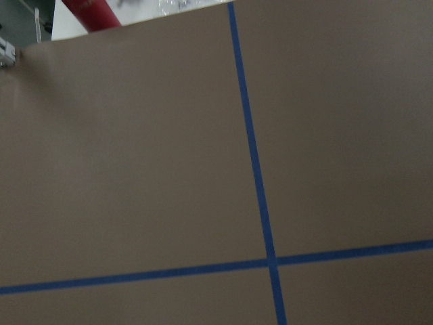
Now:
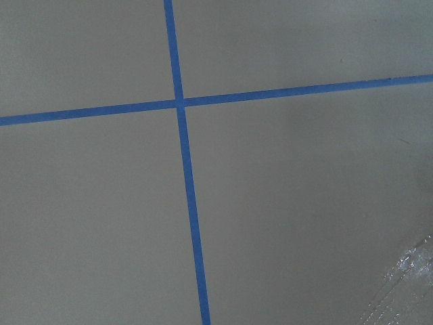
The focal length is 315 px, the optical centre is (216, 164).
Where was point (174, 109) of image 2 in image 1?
[266, 268]
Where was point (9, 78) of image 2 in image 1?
[118, 238]
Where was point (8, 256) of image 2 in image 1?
out of view
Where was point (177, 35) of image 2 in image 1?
[267, 192]
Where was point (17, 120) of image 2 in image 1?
[122, 279]
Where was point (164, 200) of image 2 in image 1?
out of view
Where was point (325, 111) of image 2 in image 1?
out of view
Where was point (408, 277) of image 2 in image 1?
out of view
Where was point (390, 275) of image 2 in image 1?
out of view
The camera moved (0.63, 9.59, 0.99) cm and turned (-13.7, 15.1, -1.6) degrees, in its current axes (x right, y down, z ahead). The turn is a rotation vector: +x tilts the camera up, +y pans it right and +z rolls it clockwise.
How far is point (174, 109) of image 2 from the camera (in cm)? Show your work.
Match in image 1: (266, 268)
Lens distortion: small
With the camera's turn undone = (266, 268) rotated by (13.7, -15.1, 1.6) degrees = (180, 189)
Disparity in y = 189 - 109 = 80 px
Pixels from centre = 189 - 164 = 25 px
Depth = (focal length × move down - pixels from centre × move ahead) / disparity = (315 × 9.59 - 25 × 0.99) / 80 = (3020.85 - 24.75) / 80 = 2996.1 / 80 = 37.5 cm
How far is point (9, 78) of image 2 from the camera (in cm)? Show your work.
Match in image 1: (118, 238)
Lens distortion: small
With the camera's turn undone = (118, 238) rotated by (13.7, -15.1, 1.6) degrees = (19, 161)
Disparity in y = 161 - 78 = 83 px
Pixels from centre = 161 - 164 = -3 px
Depth = (focal length × move down - pixels from centre × move ahead) / disparity = (315 × 9.59 - (-3) × 0.99) / 83 = (3020.85 - (-2.97)) / 83 = 3023.82 / 83 = 36.4 cm
